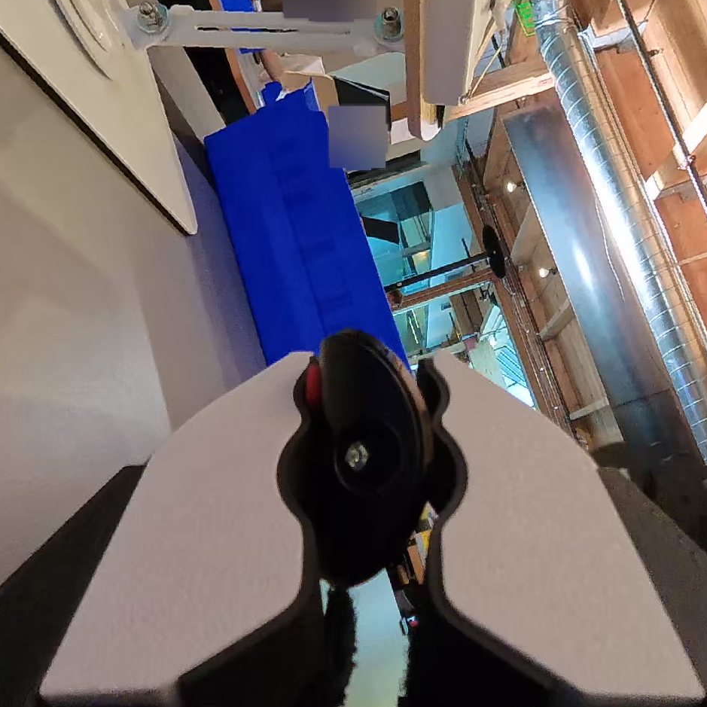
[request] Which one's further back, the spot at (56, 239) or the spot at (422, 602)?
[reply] the spot at (56, 239)
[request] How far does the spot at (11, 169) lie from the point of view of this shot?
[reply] ~185 millimeters
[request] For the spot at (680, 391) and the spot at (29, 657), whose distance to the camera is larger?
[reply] the spot at (680, 391)
